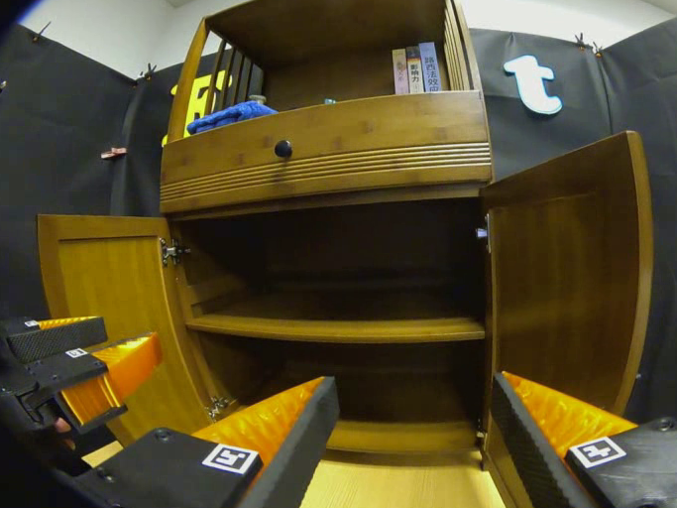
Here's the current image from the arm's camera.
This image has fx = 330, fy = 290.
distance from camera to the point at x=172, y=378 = 0.499 metres.
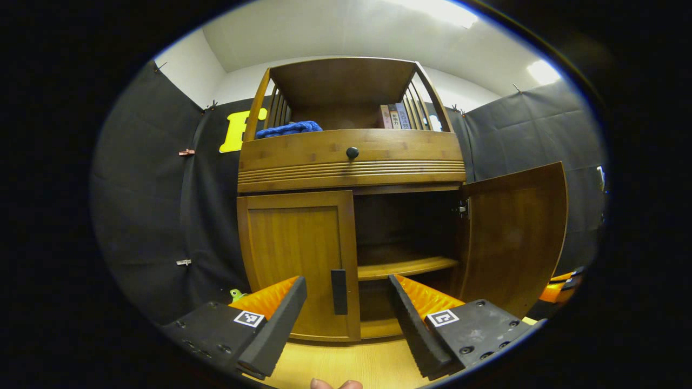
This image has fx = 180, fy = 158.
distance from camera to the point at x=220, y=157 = 0.764 metres.
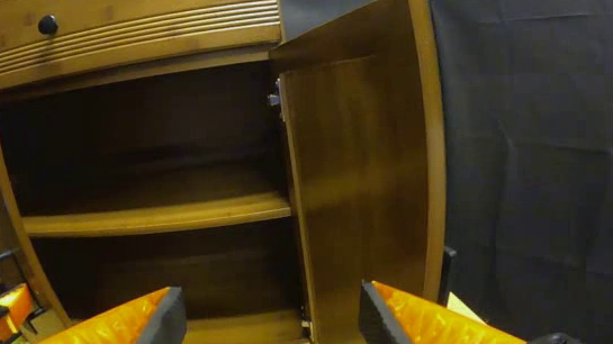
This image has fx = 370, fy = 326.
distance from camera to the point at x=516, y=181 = 0.893 metres.
